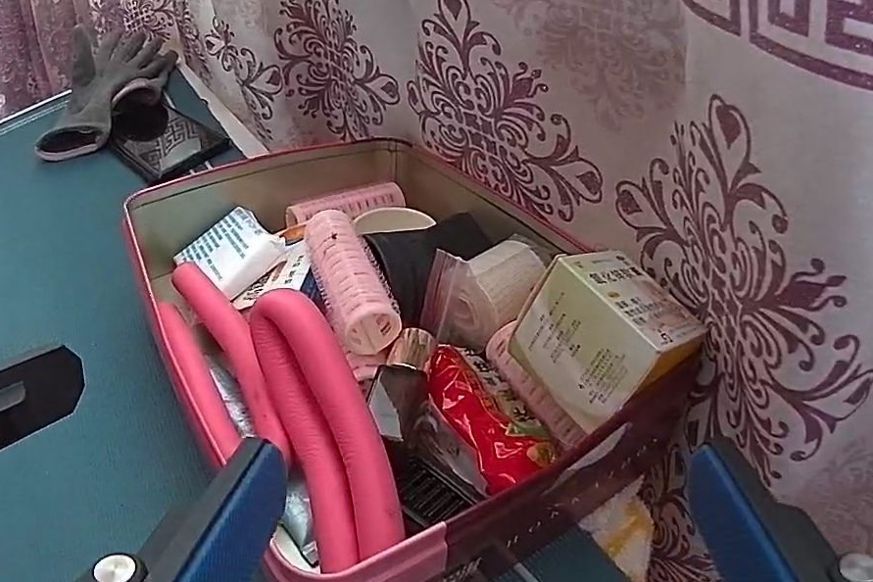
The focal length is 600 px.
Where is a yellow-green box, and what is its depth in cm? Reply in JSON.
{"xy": [599, 330], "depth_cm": 20.1}
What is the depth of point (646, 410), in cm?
20.1
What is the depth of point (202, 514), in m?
0.082
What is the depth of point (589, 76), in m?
0.222
